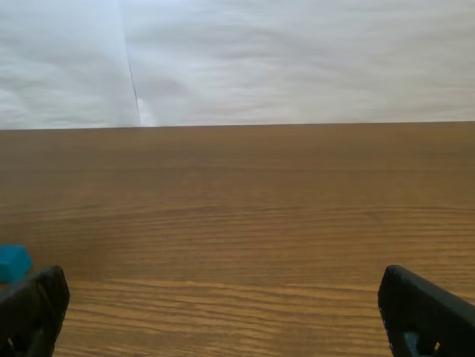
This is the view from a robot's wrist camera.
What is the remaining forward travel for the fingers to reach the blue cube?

Approximately 16.7 cm.

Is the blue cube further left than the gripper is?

yes

